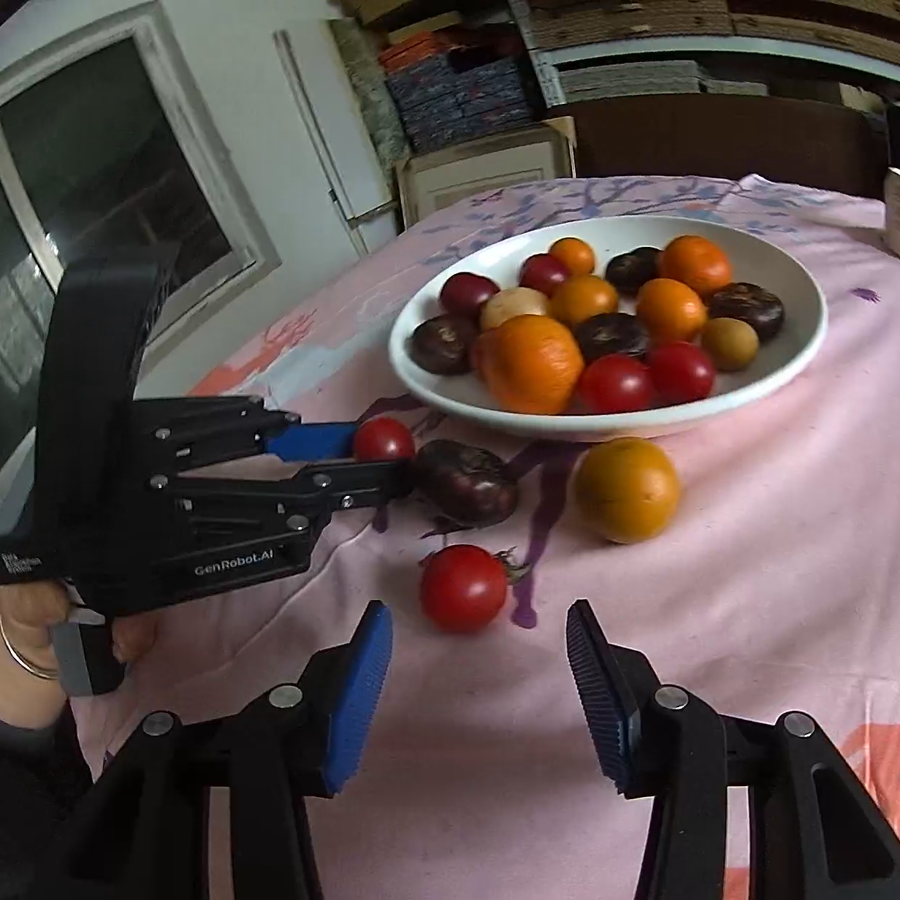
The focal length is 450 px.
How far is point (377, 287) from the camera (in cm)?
42.4
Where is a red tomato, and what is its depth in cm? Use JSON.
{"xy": [463, 581], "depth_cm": 14.2}
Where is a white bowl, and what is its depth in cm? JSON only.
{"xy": [760, 261], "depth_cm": 22.0}
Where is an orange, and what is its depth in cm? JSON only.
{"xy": [532, 361], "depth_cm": 18.1}
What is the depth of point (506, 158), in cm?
105.8
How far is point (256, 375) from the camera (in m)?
0.368
